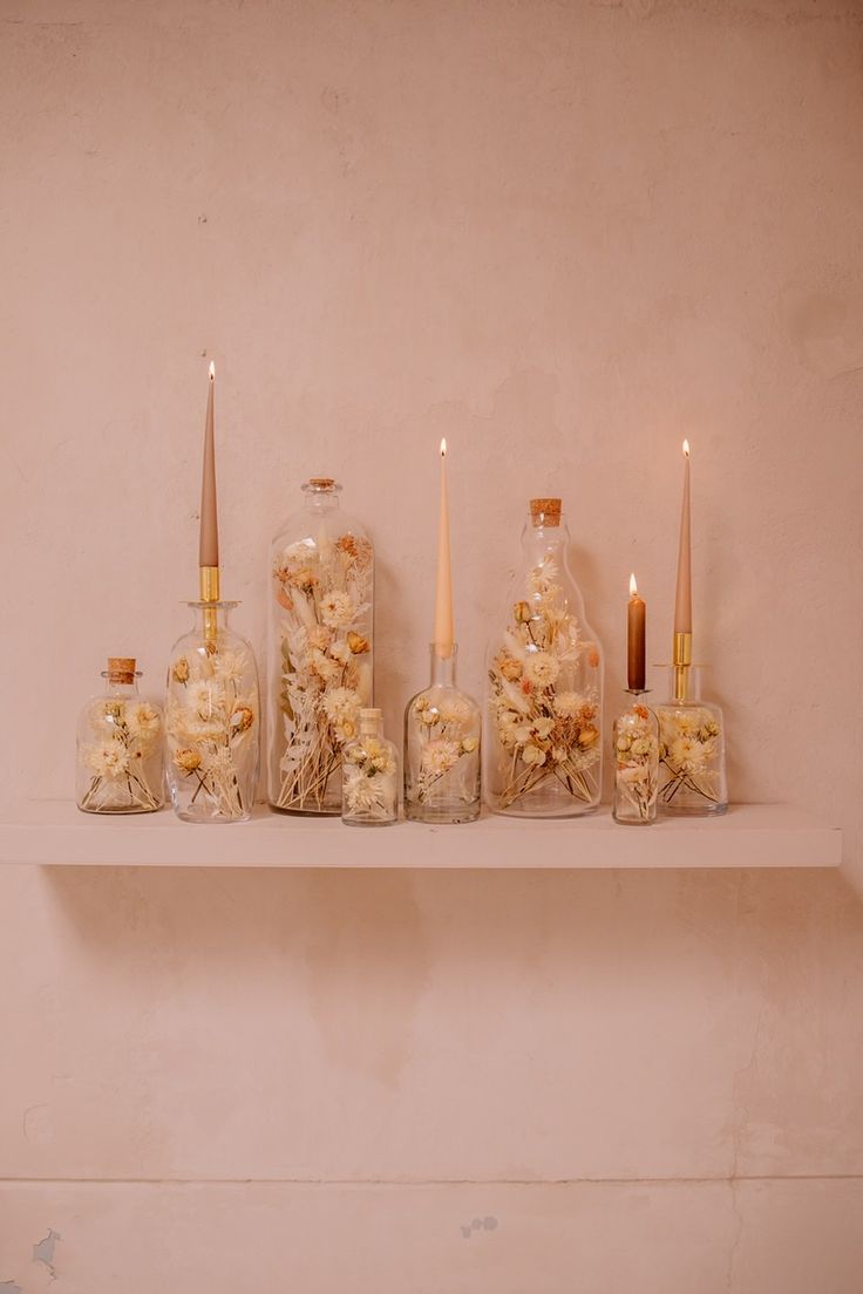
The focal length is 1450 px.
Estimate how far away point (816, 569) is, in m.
1.71
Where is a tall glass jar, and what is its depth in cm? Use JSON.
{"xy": [316, 648], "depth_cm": 156.9}
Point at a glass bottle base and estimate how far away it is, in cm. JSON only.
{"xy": [544, 811], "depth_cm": 157.7}
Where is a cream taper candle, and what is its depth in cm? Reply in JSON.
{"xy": [442, 570], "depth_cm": 156.0}
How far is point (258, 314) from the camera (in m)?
1.69
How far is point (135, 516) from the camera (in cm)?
169.1
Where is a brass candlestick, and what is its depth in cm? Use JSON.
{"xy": [211, 599], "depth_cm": 156.1}
